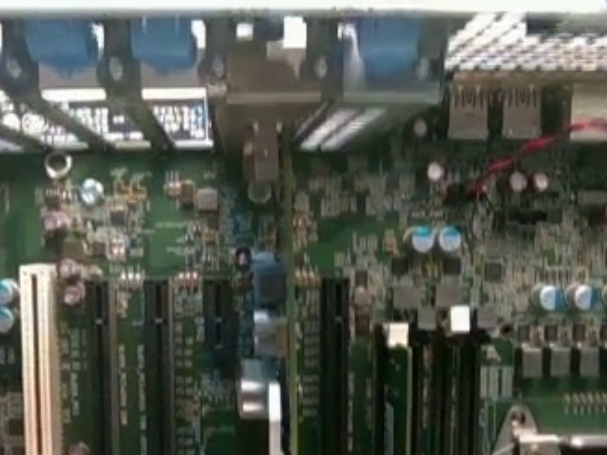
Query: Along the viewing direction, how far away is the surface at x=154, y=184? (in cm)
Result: Approximately 25.5 centimeters.
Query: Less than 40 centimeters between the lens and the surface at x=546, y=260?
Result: Yes.
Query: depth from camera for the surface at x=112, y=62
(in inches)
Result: Approximately 5.7 inches.
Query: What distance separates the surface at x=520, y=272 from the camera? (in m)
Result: Approximately 0.267 meters.
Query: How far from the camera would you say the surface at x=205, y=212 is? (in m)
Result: Approximately 0.256 meters.
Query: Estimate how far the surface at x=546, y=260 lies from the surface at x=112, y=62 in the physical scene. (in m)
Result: Approximately 0.181 meters.
